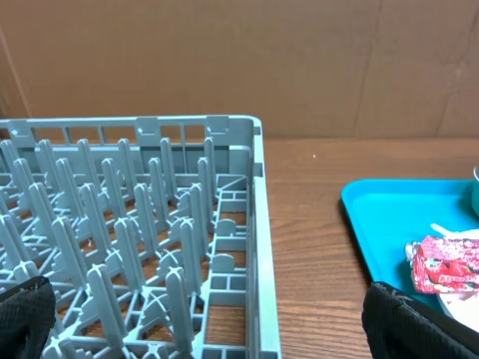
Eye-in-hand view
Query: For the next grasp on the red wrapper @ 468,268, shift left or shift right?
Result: It's right for the red wrapper @ 468,268.
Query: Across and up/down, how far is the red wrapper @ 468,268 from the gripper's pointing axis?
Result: Go 21.3 cm right and 11.0 cm down.
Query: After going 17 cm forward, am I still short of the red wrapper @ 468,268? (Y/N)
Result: N
